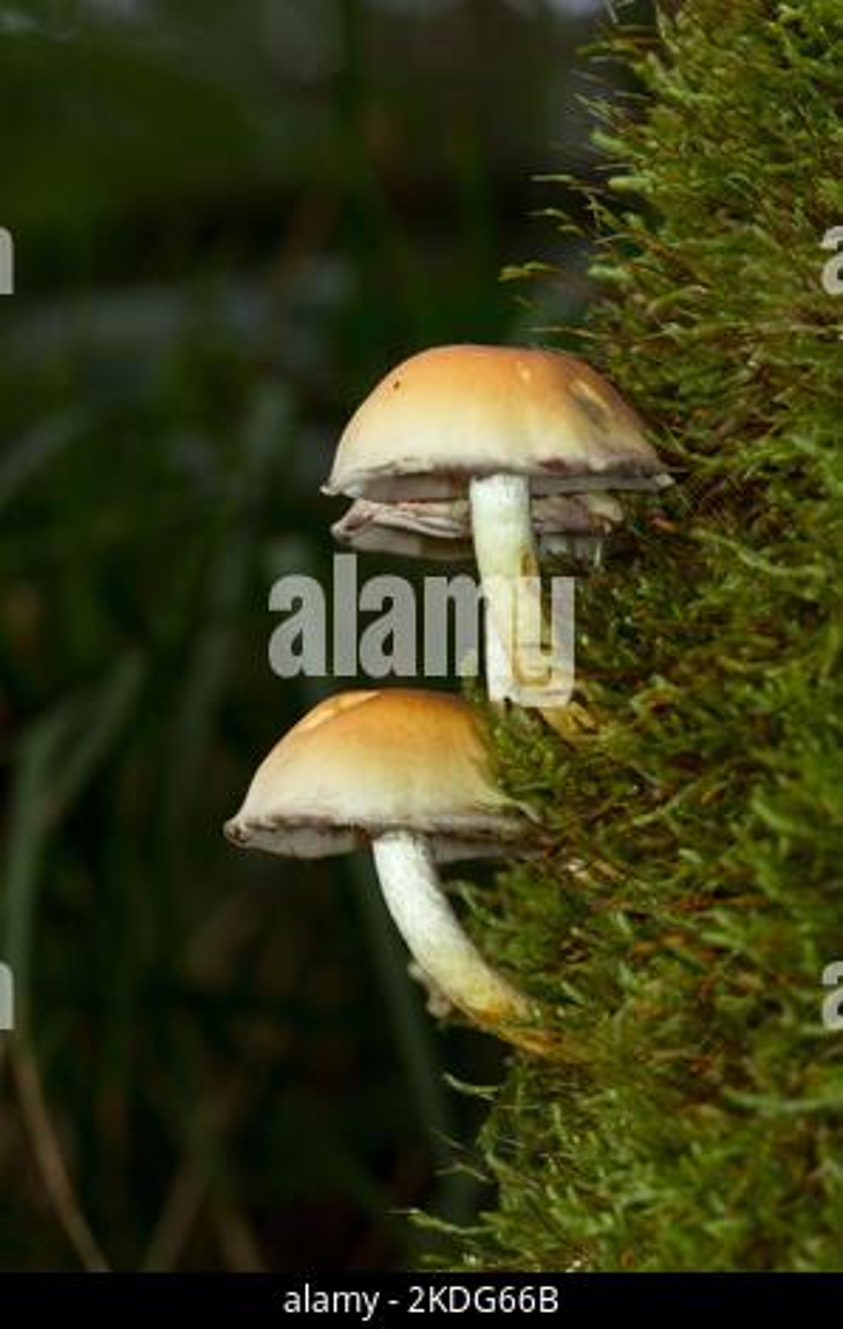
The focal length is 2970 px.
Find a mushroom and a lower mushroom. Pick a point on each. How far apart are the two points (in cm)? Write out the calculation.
Mushroom: at (493, 482), depth ≈ 39.3 cm
Lower mushroom: at (405, 829), depth ≈ 39.7 cm
Gap in the image plane ≈ 4.8 cm
Depth gap = 39.7 - 39.3 = 0.4 cm
Distance = √(gap in the image plane² + depth gap²) = √(4.8² + 0.4²) = 4.8 cm
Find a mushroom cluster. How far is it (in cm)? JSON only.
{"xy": [420, 747], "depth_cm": 38.3}
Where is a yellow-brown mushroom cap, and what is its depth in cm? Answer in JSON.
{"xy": [490, 428], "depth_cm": 37.4}
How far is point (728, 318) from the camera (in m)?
0.38
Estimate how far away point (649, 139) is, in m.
0.40
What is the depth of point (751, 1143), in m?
0.34
